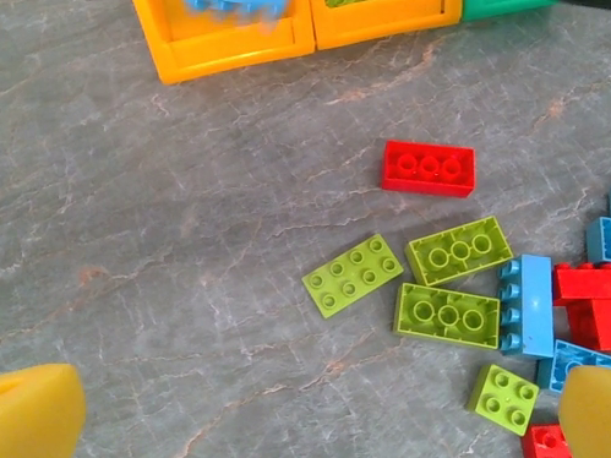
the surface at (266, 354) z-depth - 322 mm
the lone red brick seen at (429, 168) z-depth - 348 mm
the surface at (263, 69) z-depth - 393 mm
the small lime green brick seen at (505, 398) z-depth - 296 mm
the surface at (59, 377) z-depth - 89 mm
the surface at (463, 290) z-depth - 336 mm
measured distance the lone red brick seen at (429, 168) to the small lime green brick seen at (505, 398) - 161 mm
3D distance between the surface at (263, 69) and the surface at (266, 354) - 226 mm
